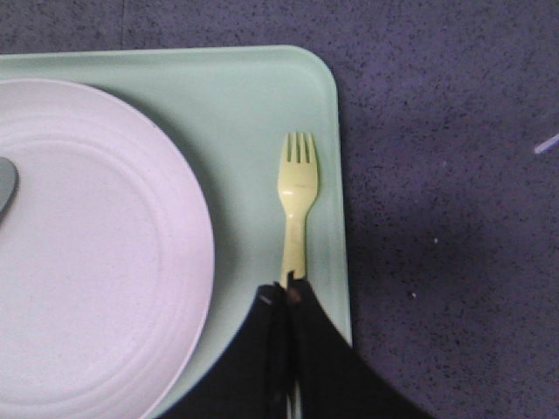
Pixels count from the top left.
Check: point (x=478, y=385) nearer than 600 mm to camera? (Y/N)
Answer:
Y
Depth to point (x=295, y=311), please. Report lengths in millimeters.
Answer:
approximately 96 mm
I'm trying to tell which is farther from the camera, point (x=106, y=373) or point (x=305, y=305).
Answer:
point (x=106, y=373)
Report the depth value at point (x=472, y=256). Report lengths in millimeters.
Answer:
approximately 273 mm
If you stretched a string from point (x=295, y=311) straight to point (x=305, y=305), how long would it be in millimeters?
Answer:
approximately 4 mm
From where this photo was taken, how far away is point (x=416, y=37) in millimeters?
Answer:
approximately 300 mm
